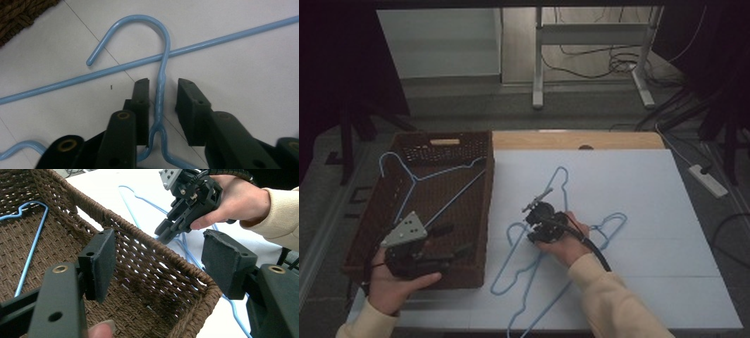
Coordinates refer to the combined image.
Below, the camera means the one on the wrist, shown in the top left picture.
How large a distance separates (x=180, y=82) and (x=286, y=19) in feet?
0.34

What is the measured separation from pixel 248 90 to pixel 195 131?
0.07 metres

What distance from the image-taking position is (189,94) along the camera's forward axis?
0.07 metres

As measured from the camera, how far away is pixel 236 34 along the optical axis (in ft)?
0.38

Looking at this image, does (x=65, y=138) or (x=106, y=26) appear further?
(x=106, y=26)

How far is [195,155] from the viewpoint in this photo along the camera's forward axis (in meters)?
0.10

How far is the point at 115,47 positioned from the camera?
0.12m

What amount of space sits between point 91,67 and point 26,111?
5.7 centimetres

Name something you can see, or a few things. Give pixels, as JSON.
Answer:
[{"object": "blue wire hanger", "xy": [160, 102]}]

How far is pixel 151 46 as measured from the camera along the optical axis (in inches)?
4.61

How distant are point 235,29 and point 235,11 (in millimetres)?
16

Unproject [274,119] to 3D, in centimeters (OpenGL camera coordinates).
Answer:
(8.8, -2.4, -10.7)

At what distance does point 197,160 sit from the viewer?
0.341 feet

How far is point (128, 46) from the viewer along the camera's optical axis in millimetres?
118

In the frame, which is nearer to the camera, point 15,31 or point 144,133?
point 144,133

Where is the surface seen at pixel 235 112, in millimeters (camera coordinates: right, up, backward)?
(62, -20, -108)

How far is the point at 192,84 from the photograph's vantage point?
0.280ft
